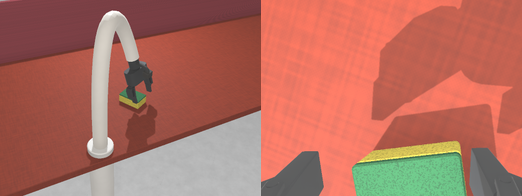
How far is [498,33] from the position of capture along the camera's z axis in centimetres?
16.0

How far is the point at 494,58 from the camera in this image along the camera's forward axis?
0.161 meters

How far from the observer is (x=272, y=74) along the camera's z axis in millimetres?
196

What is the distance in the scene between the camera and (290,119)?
0.195 meters

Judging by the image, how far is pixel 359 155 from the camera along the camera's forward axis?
0.184 m

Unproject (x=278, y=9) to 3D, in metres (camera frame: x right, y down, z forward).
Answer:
(-0.076, -0.059, 0.193)

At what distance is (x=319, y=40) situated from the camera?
187 millimetres

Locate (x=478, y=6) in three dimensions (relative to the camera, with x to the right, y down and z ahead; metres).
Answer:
(0.053, -0.055, 0.162)

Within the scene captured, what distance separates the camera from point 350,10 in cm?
18.1

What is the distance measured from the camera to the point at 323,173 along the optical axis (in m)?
0.191

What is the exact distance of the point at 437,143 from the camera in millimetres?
167
